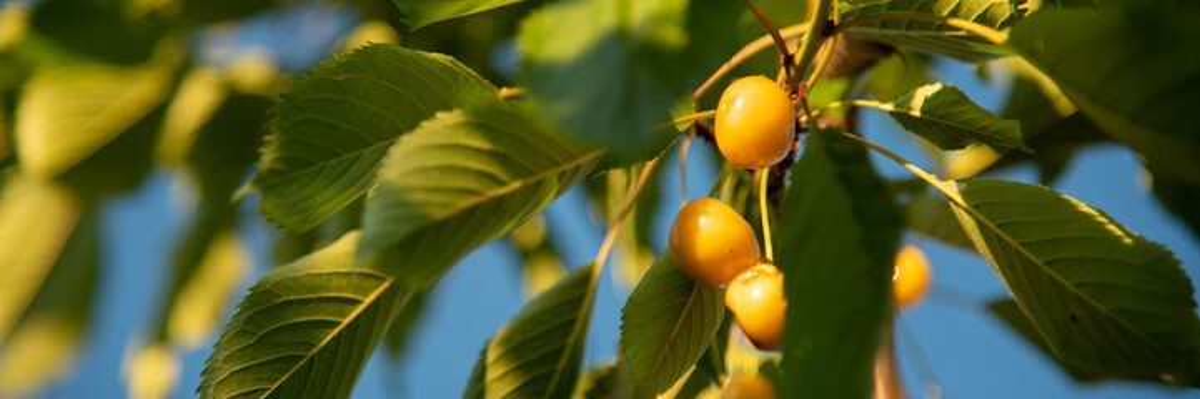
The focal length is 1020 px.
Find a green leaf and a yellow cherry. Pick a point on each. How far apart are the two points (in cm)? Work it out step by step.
Green leaf: pixel (352, 127), depth: about 23.2 cm
Yellow cherry: pixel (713, 241), depth: about 23.2 cm
Gap in the image plane: about 8.6 cm
Depth gap = 23.2 - 23.2 = 0.0 cm
Straight-line distance = sqrt(gap in the image plane^2 + depth gap^2) = sqrt(8.6^2 + 0.0^2) = 8.6 cm
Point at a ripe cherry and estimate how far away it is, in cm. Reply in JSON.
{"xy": [754, 123], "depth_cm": 22.1}
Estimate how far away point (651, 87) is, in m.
0.15
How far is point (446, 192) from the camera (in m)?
0.19
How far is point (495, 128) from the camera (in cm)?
20.1
